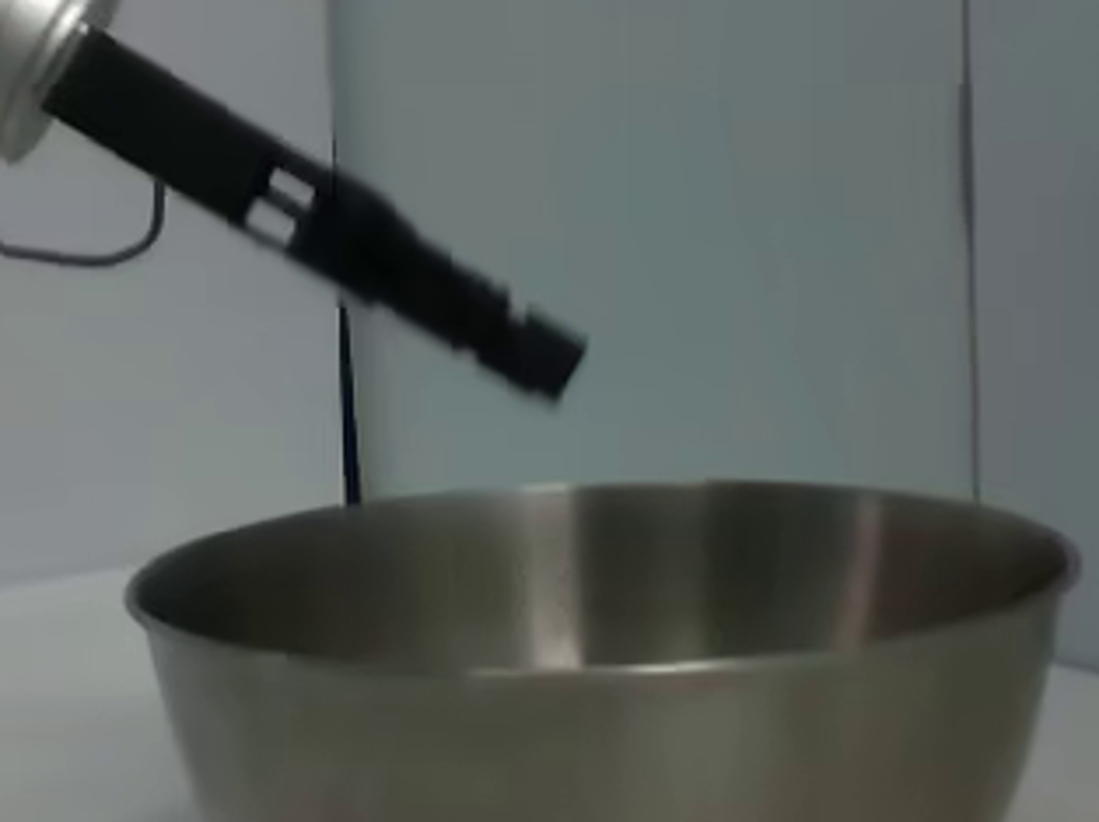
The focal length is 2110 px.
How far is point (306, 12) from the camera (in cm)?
99.7
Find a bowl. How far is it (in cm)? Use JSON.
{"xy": [558, 757], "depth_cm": 39.9}
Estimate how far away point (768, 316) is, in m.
0.814
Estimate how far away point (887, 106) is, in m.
0.753
